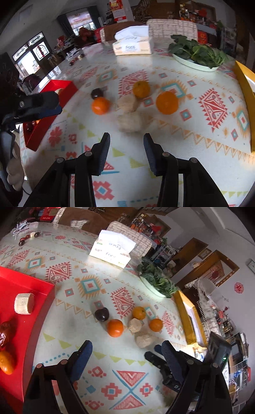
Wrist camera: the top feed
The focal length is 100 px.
Input: The oranges at x=101, y=106 nearer to the lens than the spot at pixel x=102, y=88?
Output: yes
Input: Depth estimate for the spot at pixel x=102, y=158, please. Answer in centimetres.
Output: 7.5 cm
Input: Say how far the spot at pixel x=160, y=97 is from the oranges at x=101, y=106. Answer in centimetres.
Output: 9.9 cm
Input: Is distance camera to the spot at pixel x=160, y=97 smaller than 18 cm?
Output: yes
Input: Quick check: how far is the spot at pixel x=102, y=158 from the spot at pixel x=75, y=52 (centimetres)?
Output: 95.5 cm
Input: The spot at pixel x=100, y=38 — depth (centimetres)?
Output: 216.6 cm
Input: Can you tell if the spot at pixel x=75, y=52 is closer to the camera than the spot at pixel x=188, y=45?
Output: no
